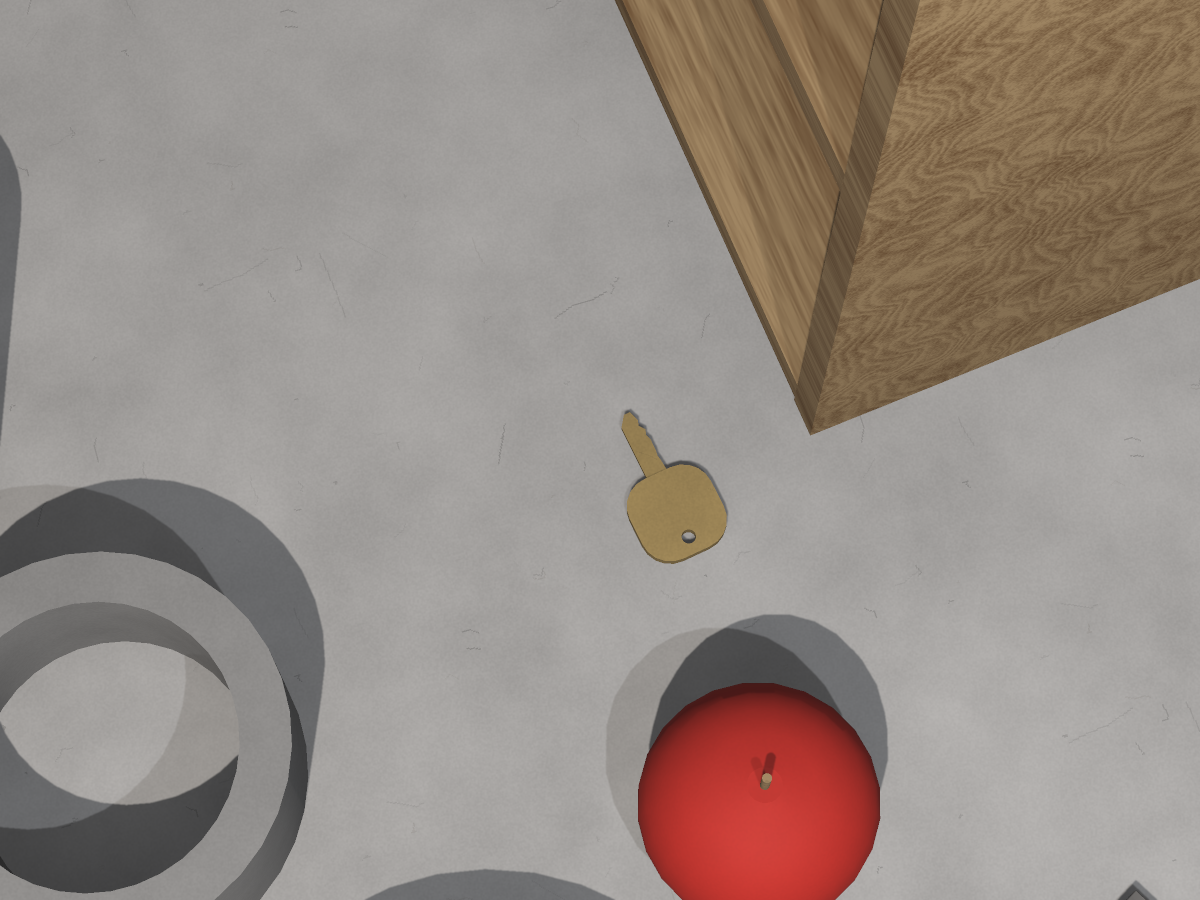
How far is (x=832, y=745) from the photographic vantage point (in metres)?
0.78

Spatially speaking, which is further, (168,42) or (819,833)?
(168,42)

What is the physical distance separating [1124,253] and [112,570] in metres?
0.28

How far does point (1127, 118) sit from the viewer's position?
699 millimetres

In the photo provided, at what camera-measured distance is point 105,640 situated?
0.84m

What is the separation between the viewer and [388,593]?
2.771ft

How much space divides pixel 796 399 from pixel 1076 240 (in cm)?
11.0

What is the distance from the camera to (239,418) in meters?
0.86

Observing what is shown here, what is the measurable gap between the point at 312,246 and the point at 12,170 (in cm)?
9.0

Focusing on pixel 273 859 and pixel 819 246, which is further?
pixel 819 246

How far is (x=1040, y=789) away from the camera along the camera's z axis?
2.724 ft

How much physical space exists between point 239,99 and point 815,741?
0.855 ft

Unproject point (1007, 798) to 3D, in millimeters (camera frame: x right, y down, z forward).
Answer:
(111, 95, 830)

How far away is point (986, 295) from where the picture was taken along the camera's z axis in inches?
31.26

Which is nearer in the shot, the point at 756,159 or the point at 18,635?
the point at 18,635

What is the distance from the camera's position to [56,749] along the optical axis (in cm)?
83.2

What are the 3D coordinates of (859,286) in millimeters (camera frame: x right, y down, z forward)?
(63, -40, 739)
